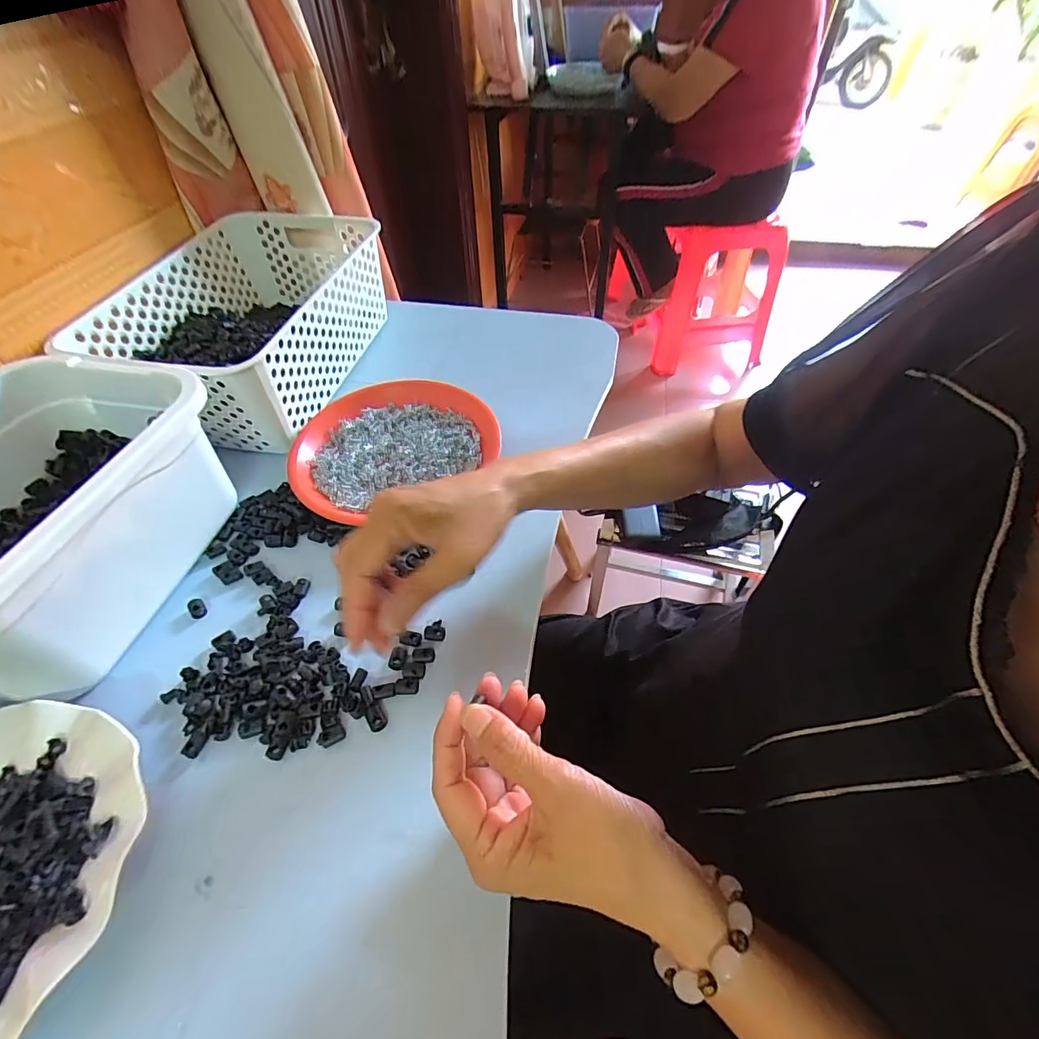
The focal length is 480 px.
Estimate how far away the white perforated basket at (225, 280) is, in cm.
53.2
